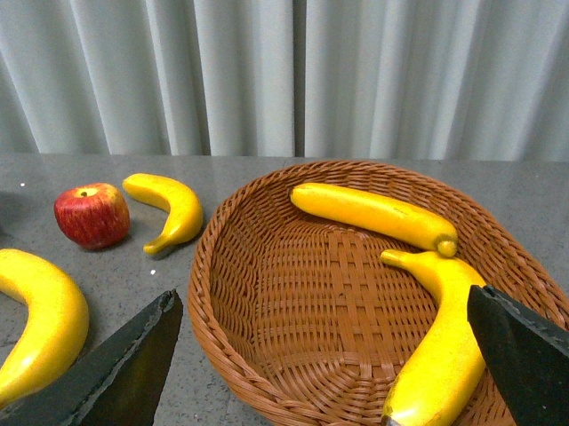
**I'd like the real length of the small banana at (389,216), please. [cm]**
18 centimeters

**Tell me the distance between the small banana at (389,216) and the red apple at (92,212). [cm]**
30 centimeters

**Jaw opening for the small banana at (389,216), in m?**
0.04 meters

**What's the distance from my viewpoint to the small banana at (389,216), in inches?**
14 inches

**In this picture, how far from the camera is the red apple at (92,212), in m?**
0.36 meters

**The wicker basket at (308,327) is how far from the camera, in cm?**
28 centimeters

